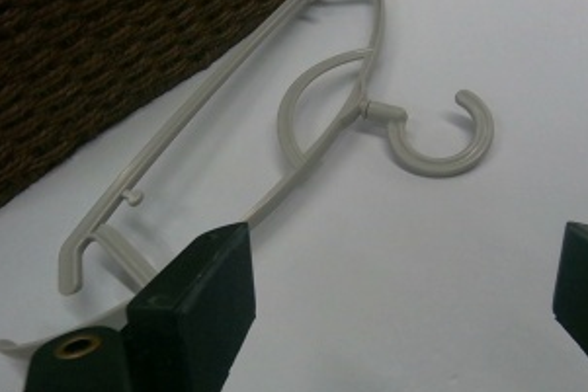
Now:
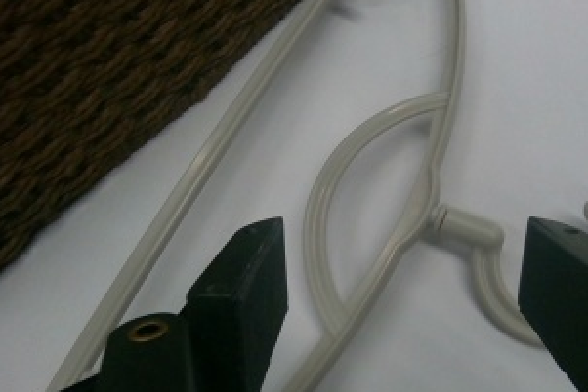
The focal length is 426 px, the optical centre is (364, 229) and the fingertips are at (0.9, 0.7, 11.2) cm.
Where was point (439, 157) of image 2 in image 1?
[366, 77]
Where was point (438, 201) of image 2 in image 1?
[364, 98]
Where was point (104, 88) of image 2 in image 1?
[143, 43]
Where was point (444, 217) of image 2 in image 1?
[368, 105]
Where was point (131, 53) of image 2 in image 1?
[164, 22]
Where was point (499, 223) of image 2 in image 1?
[404, 107]
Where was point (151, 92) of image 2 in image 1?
[173, 53]
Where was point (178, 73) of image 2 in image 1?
[192, 44]
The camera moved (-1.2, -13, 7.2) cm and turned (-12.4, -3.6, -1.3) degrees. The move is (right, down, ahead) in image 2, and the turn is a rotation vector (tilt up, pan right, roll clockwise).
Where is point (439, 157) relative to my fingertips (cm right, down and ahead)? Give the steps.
Match in image 1: (366, 77)
Lens distortion: small
Corrected for the turn = (366, 77) rotated by (12.4, 3.6, 1.3) degrees = (400, -38)
Disparity in y = -38 − 157 = -195 px
Pixels from centre = -38 − 229 = -267 px
Depth = (focal length × move down − pixels from centre × move ahead) / disparity = (426 × (-13) − (-267) × 7.2) / (-195) = (-5538 − (-1922.4)) / (-195) = -3615.6 / (-195) = 18.5 cm
Right of the camera = (x − centre x) × depth / focal length = (439 − 364) × 18.5 / 426 = 3.3 cm
Down from the camera = (y − centre y) × depth / focal length = (157 − 229) × 18.5 / 426 = -3.1 cm
From the fingertips = (right, down, depth) − fingertips = (3.3, -3.1, 18.5) − (0.9, 0.7, 11.2) = (2.4, -3.8, 7.3) cm
Between the fingers? no
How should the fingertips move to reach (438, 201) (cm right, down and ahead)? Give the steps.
Match in image 1: (364, 98)
Lens distortion: small
Corrected for the turn = (364, 98) rotated by (12.4, 3.6, 1.3) degrees = (397, -12)
Disparity in y = -12 − 201 = -213 px
Pixels from centre = -12 − 229 = -241 px
Depth = (focal length × move down − pixels from centre × move ahead) / disparity = (426 × (-13) − (-241) × 7.2) / (-213) = (-5538 − (-1735.2)) / (-213) = -3802.8 / (-213) = 17.9 cm
Right of the camera = (x − centre x) × depth / focal length = (438 − 364) × 17.9 / 426 = 3.1 cm
Down from the camera = (y − centre y) × depth / focal length = (201 − 229) × 17.9 / 426 = -1.2 cm
From the fingertips = (right, down, depth) − fingertips = (3.1, -1.2, 17.9) − (0.9, 0.7, 11.2) = (2.2, -1.9, 6.7) cm
Between the fingers? no
